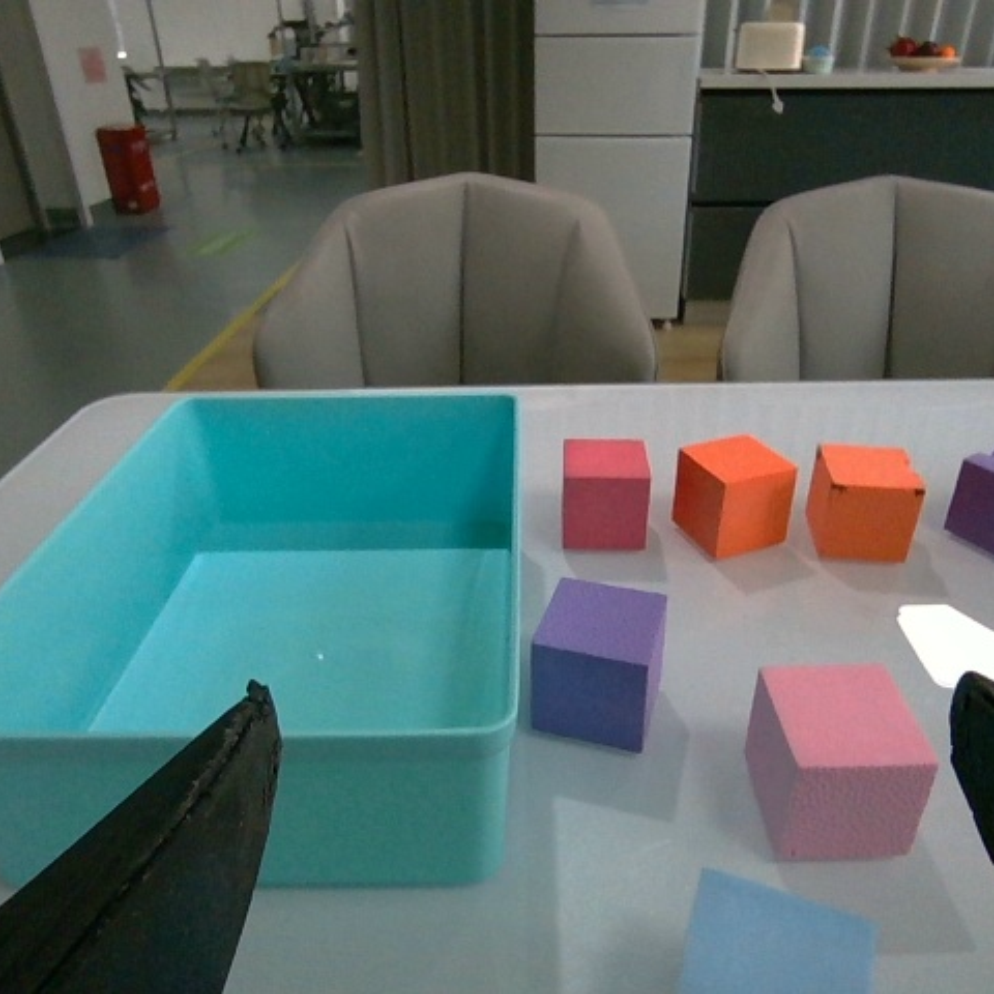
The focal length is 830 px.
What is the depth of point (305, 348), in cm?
95.3
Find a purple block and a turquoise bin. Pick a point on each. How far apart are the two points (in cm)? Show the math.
Purple block: at (597, 642), depth ~ 40.2 cm
Turquoise bin: at (313, 547), depth ~ 58.5 cm
Gap in the image plane ~ 18.7 cm
Depth gap = 58.5 - 40.2 = 18.3 cm
Straight-line distance = sqrt(gap in the image plane**2 + depth gap**2) = sqrt(18.7**2 + 18.3**2) = 26.2 cm
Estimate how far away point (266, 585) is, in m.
0.550
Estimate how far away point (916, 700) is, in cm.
45.7
